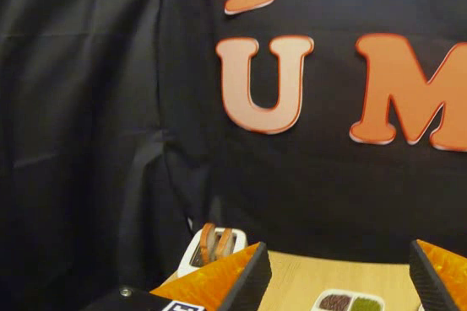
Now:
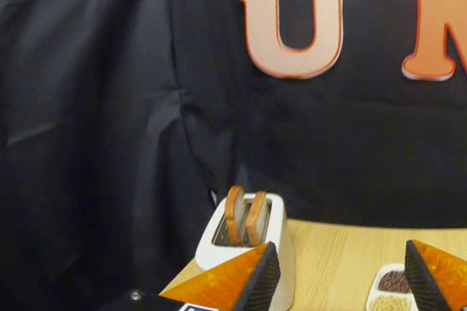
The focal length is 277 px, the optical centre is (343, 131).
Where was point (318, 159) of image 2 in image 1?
[278, 200]
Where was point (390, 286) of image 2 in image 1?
[328, 306]
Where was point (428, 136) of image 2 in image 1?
[371, 186]
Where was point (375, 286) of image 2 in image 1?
[316, 305]
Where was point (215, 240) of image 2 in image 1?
[192, 262]
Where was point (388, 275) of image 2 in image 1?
[328, 297]
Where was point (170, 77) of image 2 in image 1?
[155, 117]
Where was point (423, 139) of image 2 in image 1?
[366, 189]
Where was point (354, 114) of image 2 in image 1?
[308, 165]
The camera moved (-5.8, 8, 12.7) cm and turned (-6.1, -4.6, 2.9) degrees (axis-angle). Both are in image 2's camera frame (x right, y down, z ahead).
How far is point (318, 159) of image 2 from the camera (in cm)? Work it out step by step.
In image 1: (278, 200)
Lens distortion: too large to triangulate
Estimated depth ~ 75.6 cm
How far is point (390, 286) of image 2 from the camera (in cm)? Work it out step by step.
In image 1: (328, 306)
Lens distortion: too large to triangulate
Estimated depth ~ 41.9 cm
